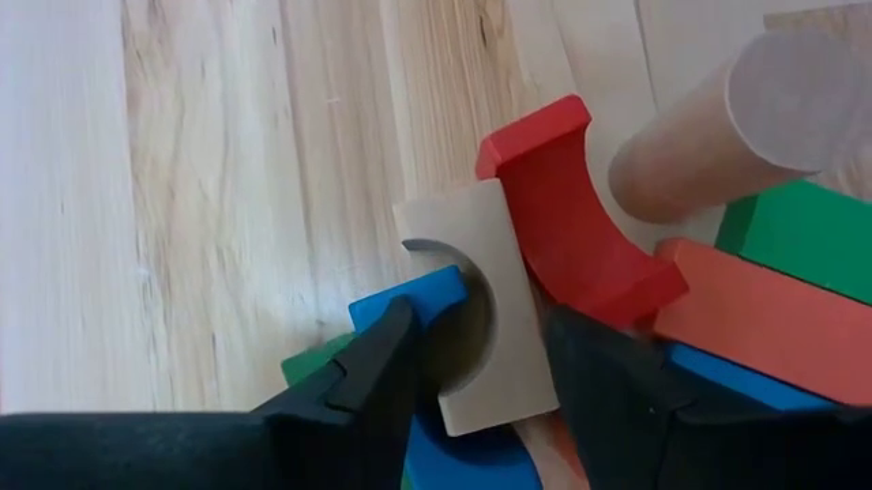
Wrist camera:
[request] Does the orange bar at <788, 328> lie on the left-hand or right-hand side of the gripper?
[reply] right
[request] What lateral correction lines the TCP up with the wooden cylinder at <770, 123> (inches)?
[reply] right by 1.9 in
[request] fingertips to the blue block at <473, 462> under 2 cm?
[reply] no
